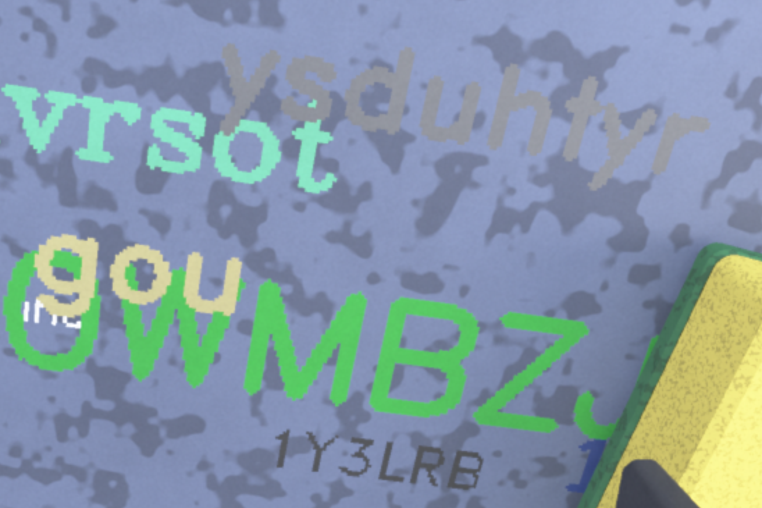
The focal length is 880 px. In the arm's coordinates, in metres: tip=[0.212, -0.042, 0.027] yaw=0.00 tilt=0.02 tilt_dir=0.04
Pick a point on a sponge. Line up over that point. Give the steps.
Sponge: at (751, 425)
Where the gripper would land: (268, 348)
Gap right in the image ≈ 0.088 m
Gap up in the image ≈ 0.001 m
Image right, in the arm's axes = (cos(yaw), sin(yaw)) = (cos(0.00), sin(0.00)) = (1.000, 0.000)
Image up, in the arm's axes = (-sin(yaw), cos(yaw)) = (0.000, 1.000)
Move = gap right × image right + gap up × image up = 0.088 × (1.000, 0.000) + 0.001 × (0.000, 1.000) = (0.088, 0.001) m
Target = tip + move = (0.212, -0.042) + (0.088, 0.001) = (0.300, -0.041) m
Length of the move = √(0.088² + 0.001²) = 0.088 m
Lined up to begin with (within 0.02 m)? 0.088 ≥ 0.02, so no
